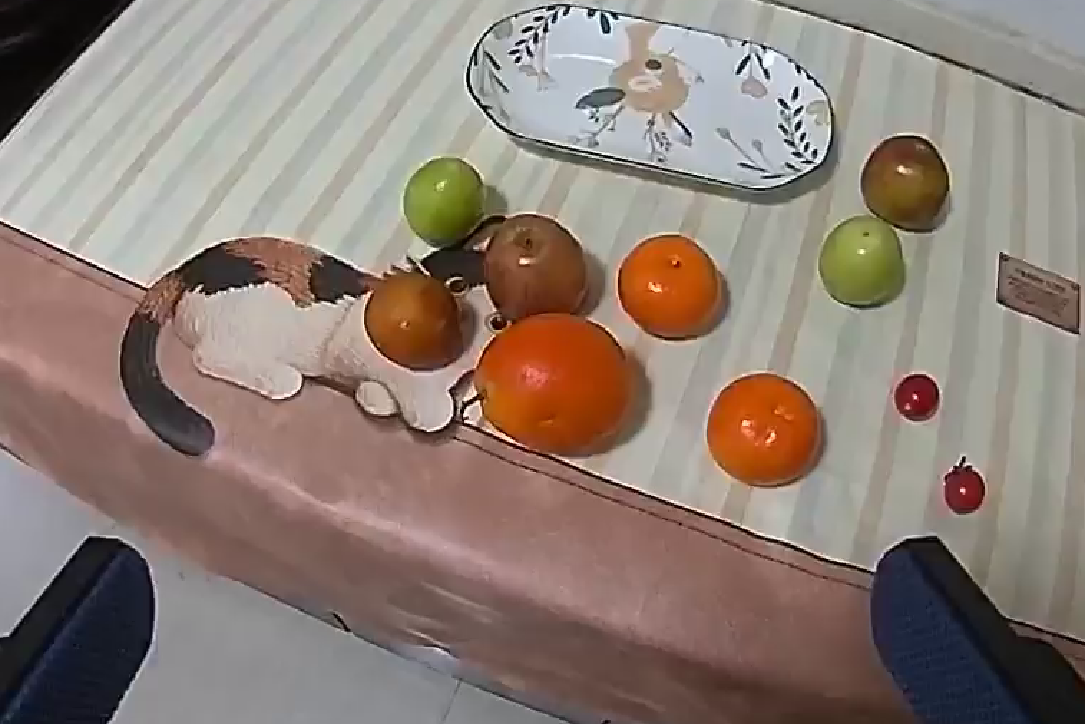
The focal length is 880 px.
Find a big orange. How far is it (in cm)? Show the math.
Pixel: (553, 377)
Edges: (476, 383), (632, 383)
Apparent size = 632 - 476 = 156 px
Actual size ≈ 8.6 cm
Depth = focal length · actual size / apparent size = 880 · 8.6 / 156 = 48.5 cm
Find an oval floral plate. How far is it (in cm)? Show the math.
Pixel: (585, 79)
Edges: (472, 54), (831, 136)
Apparent size = √((831 - 472)² + (136 - 54)²) = 368 px
Actual size ≈ 28.1 cm
Depth = focal length · actual size / apparent size = 880 · 28.1 / 368 = 67.2 cm
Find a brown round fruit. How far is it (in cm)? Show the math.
Pixel: (538, 267)
Edges: (484, 272), (584, 257)
Apparent size = √((584 - 484)² + (272 - 257)²) = 101 px
Actual size ≈ 6.0 cm
Depth = focal length · actual size / apparent size = 880 · 6.0 / 101 = 52.3 cm
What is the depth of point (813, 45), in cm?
71.3
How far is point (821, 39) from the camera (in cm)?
71.8
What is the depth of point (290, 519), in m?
0.508
